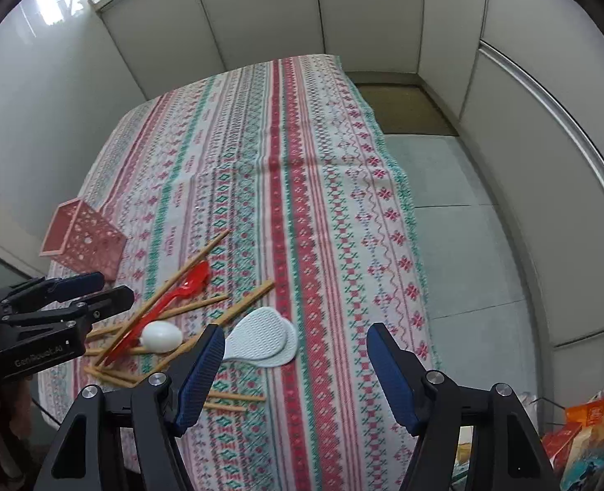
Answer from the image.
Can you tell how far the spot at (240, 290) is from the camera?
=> Maybe 249 mm.
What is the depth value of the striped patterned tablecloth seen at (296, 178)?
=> Around 303 mm.
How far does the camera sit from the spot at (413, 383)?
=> About 68 mm from the camera.
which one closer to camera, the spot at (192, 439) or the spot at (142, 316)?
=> That's the spot at (192, 439).
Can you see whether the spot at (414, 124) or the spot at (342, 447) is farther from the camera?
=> The spot at (414, 124) is the farther one.
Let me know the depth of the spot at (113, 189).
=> Approximately 368 mm.
